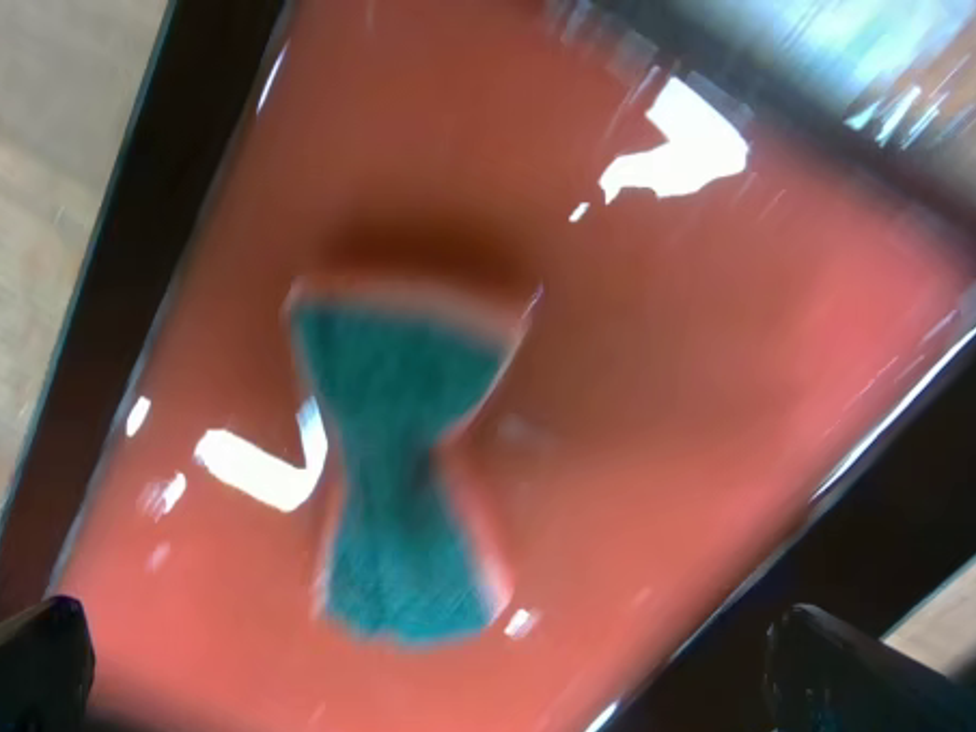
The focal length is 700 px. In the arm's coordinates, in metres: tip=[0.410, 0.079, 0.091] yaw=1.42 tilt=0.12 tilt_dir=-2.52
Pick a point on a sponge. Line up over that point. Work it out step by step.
Sponge: at (401, 364)
Spot straight below the gripper: (453, 431)
Gap right in the picture ≈ -0.012 m
Gap up in the picture ≈ 0.016 m
Picture right, in the arm's axes = (cos(yaw), sin(yaw)) = (cos(1.42), sin(1.42)) = (0.150, 0.989)
Picture up, in the arm's axes = (-sin(yaw), cos(yaw)) = (-0.989, 0.150)
Move = gap right × picture right + gap up × picture up = -0.012 × (0.150, 0.989) + 0.016 × (-0.989, 0.150) = (-0.018, -0.009) m
Target = tip + move = (0.410, 0.079) + (-0.018, -0.009) = (0.392, 0.070) m
Length of the move = √((-0.018)² + (-0.009)²) = 0.02012 m
Lined up before the move (within 0.02 m)? 0.02012 ≥ 0.02, so no
